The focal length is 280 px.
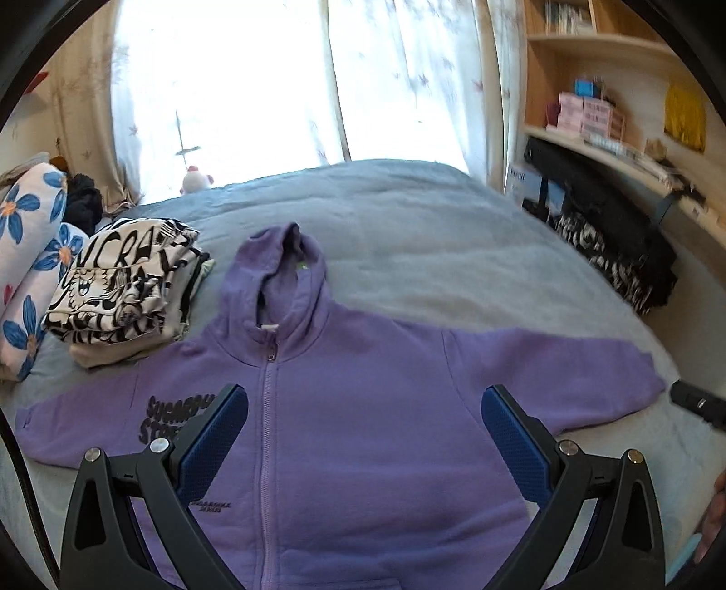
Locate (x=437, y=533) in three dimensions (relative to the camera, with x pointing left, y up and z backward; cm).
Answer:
(-7.0, -20.7, -18.8)

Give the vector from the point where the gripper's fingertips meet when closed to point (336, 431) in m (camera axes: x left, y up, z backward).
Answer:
(0.026, -0.099, -0.152)

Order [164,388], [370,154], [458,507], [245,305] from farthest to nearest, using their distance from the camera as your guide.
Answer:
[370,154] > [245,305] > [164,388] > [458,507]

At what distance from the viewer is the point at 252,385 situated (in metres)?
0.330

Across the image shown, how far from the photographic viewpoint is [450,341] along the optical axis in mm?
370

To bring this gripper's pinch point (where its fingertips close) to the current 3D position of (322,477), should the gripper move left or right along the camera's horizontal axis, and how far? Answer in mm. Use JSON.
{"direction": "left", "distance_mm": 39}

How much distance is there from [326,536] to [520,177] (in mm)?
1432

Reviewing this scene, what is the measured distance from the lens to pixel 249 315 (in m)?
0.389

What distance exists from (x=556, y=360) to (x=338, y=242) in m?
0.471

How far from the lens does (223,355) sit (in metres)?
0.360

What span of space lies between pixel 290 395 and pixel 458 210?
2.070ft

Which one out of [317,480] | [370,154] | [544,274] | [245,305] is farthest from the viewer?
[370,154]

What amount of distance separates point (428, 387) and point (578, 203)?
93.8 centimetres

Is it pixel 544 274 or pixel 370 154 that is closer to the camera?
pixel 544 274

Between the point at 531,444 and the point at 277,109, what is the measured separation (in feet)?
4.268

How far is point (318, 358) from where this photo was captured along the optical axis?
36.2 cm

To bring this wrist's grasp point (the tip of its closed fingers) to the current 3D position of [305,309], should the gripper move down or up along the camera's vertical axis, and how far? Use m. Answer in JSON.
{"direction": "up", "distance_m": 0.033}

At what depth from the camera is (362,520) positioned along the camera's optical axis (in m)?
0.205

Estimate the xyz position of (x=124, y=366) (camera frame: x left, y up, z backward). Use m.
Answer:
(0.418, -0.102, -0.351)

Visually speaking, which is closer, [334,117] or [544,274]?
[544,274]

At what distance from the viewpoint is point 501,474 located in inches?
8.78

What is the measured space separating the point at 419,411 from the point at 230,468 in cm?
22.2

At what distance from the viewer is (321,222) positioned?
648 millimetres

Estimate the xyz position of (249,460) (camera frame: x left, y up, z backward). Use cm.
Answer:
(12.2, -16.5, -25.4)

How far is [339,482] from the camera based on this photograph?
0.237 m

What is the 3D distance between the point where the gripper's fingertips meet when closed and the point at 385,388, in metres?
0.202
